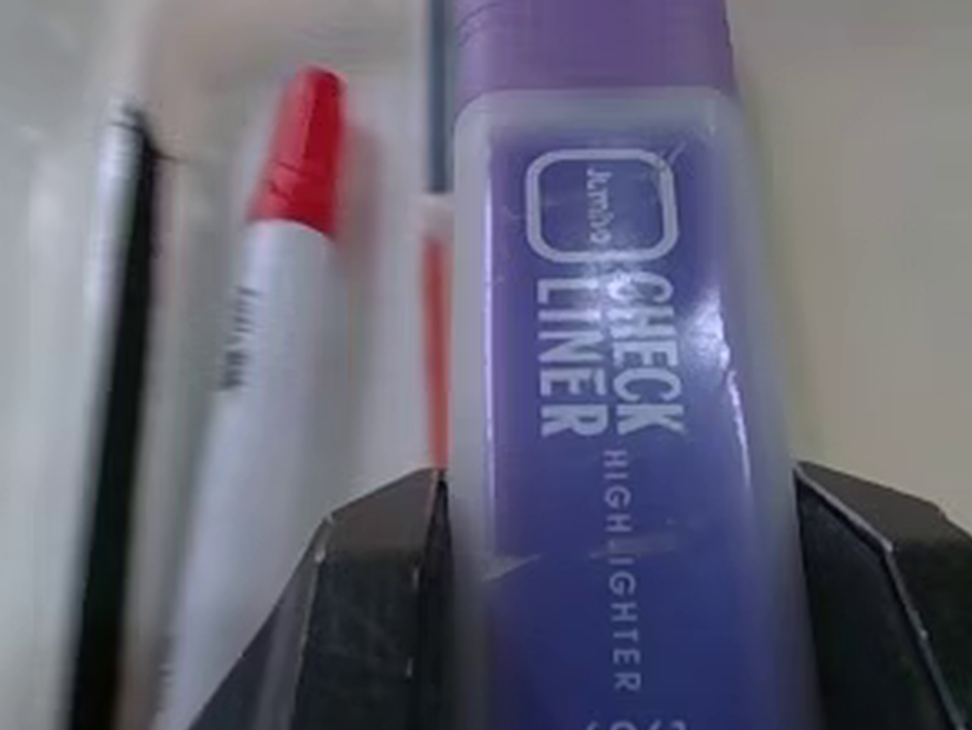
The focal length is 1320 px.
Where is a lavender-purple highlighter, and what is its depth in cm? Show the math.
Pixel: (608, 509)
Edge pixels: (449, 477), (787, 477)
Size in the image = 787 - 449 = 338 px
Real size ≈ 2.3 cm
Distance = focal length * real size / size in the image = 1320 * 2.3 / 338 = 9.0 cm
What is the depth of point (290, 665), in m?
0.070
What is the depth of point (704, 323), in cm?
9.2
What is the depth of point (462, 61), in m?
0.108
